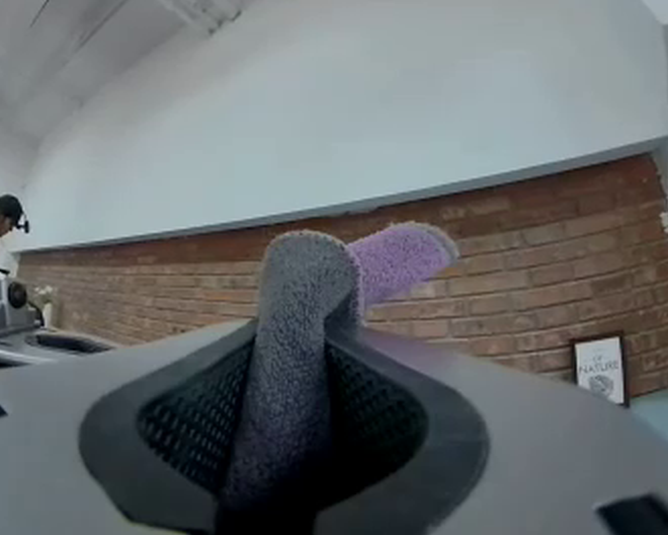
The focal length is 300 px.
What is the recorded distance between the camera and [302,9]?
3.878 ft

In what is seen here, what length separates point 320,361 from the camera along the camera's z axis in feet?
0.328

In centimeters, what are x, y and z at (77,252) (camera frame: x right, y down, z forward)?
(-206.7, 0.4, 202.8)

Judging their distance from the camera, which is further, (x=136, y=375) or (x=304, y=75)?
(x=304, y=75)

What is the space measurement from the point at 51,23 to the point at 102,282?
2255mm

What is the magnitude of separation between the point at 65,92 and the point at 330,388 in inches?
155.79

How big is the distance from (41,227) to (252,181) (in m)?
2.803

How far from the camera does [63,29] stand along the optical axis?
1426 millimetres

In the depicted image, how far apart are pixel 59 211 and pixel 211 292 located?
6.850ft

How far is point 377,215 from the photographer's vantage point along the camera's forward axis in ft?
3.547

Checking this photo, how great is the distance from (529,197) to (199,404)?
1.053m

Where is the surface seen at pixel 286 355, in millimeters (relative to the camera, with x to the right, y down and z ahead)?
(-14, 27, 96)

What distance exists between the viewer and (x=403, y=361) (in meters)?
0.089

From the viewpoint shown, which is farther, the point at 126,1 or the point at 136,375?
the point at 126,1

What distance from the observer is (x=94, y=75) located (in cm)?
201.7

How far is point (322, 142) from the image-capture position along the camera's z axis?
1047 mm

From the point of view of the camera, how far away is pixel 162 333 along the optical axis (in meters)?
1.465

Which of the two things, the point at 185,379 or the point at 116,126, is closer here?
the point at 185,379

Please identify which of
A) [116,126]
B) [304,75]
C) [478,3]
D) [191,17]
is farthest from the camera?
[116,126]

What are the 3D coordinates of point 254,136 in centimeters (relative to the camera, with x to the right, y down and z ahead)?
(-34.1, -55.2, 119.2)

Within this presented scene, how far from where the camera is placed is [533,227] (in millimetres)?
870

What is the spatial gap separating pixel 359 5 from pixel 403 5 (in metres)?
0.225

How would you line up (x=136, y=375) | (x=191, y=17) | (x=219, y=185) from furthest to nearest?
(x=191, y=17)
(x=219, y=185)
(x=136, y=375)
